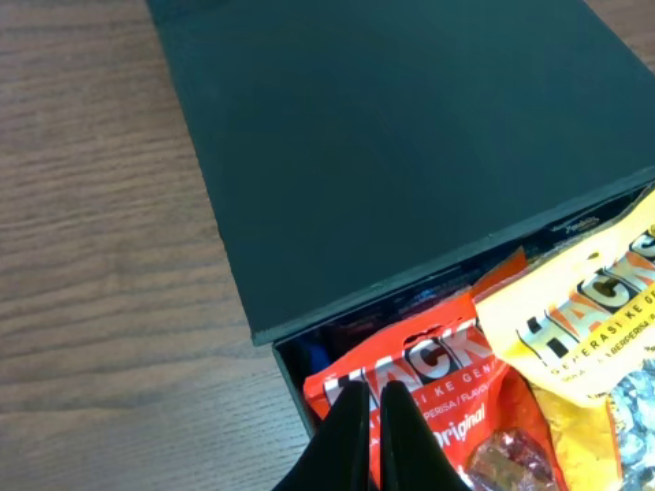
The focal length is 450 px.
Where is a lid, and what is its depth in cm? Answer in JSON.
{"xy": [413, 125], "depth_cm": 19.1}
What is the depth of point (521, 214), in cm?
17.1
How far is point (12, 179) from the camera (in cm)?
22.2
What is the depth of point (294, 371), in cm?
16.9
